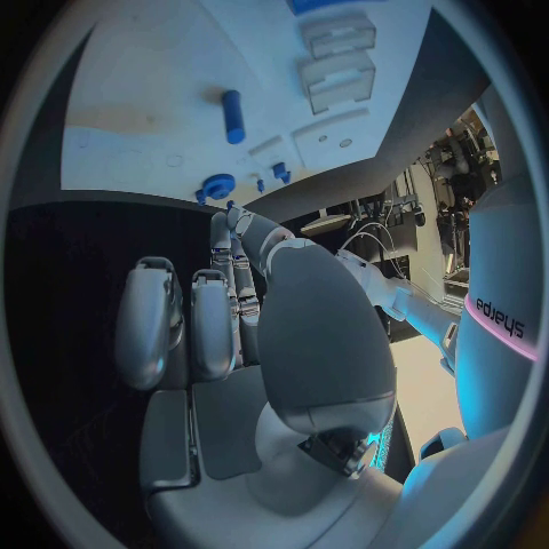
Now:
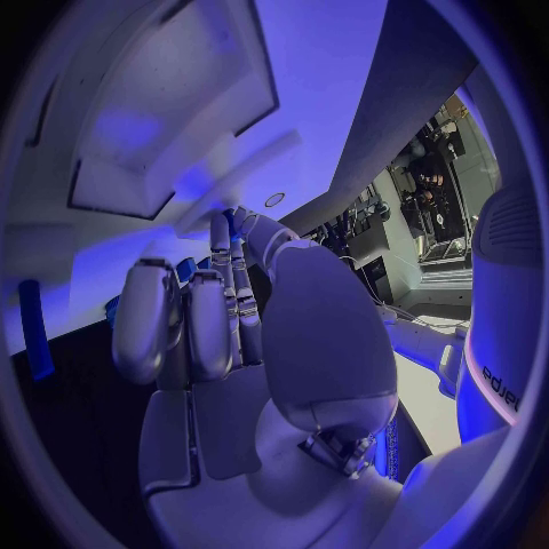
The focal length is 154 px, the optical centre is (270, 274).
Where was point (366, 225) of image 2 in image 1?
[399, 221]
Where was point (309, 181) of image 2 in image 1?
[365, 142]
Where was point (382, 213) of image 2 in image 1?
[417, 214]
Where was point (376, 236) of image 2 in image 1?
[407, 234]
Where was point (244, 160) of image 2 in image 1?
[343, 112]
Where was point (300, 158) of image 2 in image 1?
[365, 123]
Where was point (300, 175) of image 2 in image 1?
[362, 134]
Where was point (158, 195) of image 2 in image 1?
[322, 105]
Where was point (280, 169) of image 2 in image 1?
[355, 125]
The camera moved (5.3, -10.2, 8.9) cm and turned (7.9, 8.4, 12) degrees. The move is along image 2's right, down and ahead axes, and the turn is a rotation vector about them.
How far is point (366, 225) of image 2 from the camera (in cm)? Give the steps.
Same point in image 1: (399, 221)
Lens distortion: too large to triangulate
Depth ≈ 131.9 cm
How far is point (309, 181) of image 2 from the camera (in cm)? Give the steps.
Same point in image 1: (365, 142)
Lens distortion: too large to triangulate
Depth ≈ 17.0 cm
